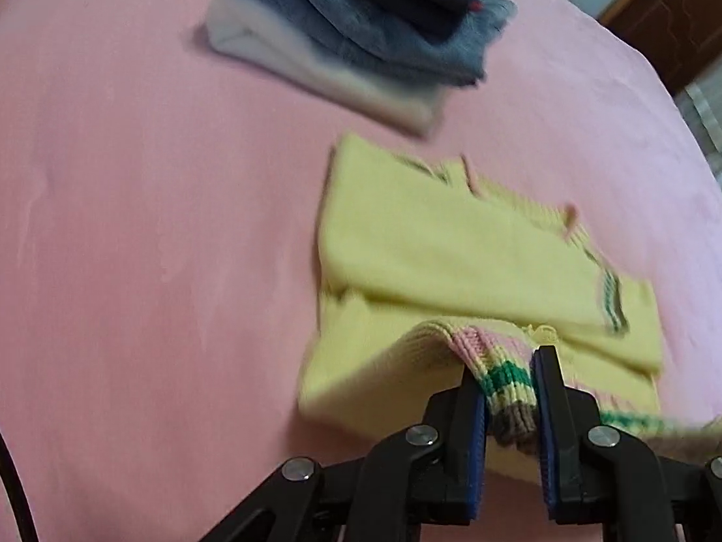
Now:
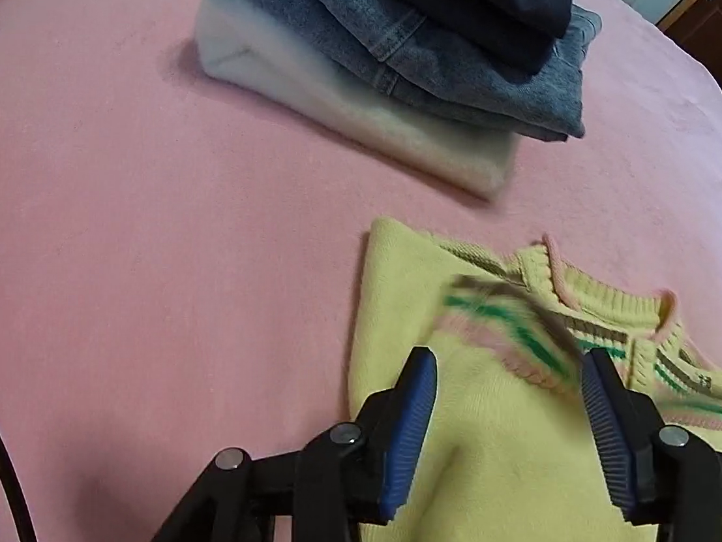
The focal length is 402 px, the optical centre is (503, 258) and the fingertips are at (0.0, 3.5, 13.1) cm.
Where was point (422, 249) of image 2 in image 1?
[374, 154]
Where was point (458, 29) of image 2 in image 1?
[398, 12]
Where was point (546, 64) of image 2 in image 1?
[459, 34]
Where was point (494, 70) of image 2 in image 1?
[422, 38]
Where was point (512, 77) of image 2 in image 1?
[434, 41]
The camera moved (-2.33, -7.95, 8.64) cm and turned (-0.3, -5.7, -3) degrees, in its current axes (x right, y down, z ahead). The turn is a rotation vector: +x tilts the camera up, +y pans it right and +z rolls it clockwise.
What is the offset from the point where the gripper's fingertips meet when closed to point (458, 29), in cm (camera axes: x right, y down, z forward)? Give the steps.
Same point in image 1: (398, 12)
Lens distortion: too large to triangulate
Estimated depth ~ 20.2 cm
Right of the camera ~ -2.6 cm
Down from the camera ~ -13.0 cm
From the fingertips = (right, down, depth) - fingertips = (-2.6, -13.0, 20.2) - (0.0, 3.5, 13.1) = (-2.6, -16.5, 7.1) cm
Between the fingers? no
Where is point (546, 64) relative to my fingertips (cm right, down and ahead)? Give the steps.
Same point in image 1: (459, 34)
Lens distortion: too large to triangulate
Estimated depth ~ 22.8 cm
Right of the camera ~ 2.7 cm
Down from the camera ~ -12.0 cm
From the fingertips = (right, down, depth) - fingertips = (2.7, -12.0, 22.8) - (0.0, 3.5, 13.1) = (2.7, -15.5, 9.7) cm
Between the fingers? no
